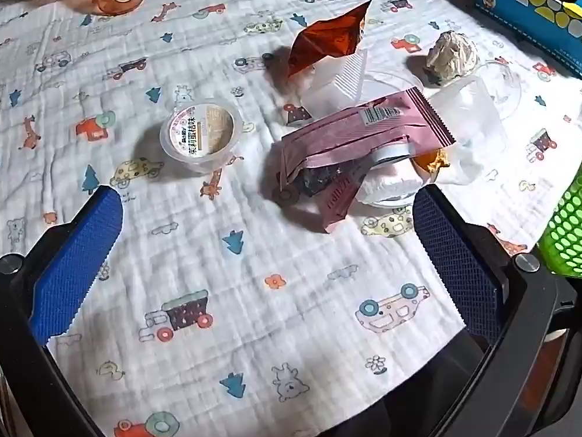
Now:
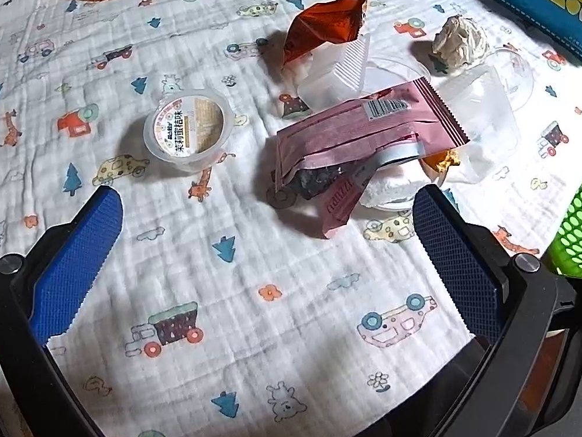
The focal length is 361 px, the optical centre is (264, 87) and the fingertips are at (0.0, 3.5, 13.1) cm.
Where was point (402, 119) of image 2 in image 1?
[394, 124]
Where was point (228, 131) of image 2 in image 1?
[237, 136]
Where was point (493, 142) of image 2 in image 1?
[483, 148]
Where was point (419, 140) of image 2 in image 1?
[409, 142]
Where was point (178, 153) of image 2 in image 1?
[191, 154]
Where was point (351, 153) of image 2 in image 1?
[348, 154]
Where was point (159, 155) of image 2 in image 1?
[175, 156]
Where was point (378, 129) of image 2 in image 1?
[372, 132]
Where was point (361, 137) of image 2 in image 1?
[357, 139]
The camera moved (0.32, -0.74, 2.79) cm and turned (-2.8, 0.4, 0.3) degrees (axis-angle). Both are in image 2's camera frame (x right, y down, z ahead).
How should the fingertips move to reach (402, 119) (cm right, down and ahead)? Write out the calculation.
Same point in image 1: (394, 124)
Lens distortion: too large to triangulate
Depth ≈ 22.2 cm
Right of the camera ≈ 9.0 cm
Down from the camera ≈ 2.1 cm
Offset = (right, down, depth) - fingertips = (9.0, 2.1, 22.2) - (0.0, 3.5, 13.1) = (9.0, -1.4, 9.1) cm
Would closing now pinch that exact spot? no
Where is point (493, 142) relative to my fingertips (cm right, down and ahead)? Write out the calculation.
Same point in image 1: (483, 148)
Lens distortion: too large to triangulate
Depth ≈ 27.3 cm
Right of the camera ≈ 20.5 cm
Down from the camera ≈ 4.9 cm
Offset = (right, down, depth) - fingertips = (20.5, 4.9, 27.3) - (0.0, 3.5, 13.1) = (20.5, 1.4, 14.2) cm
Would closing now pinch that exact spot? no
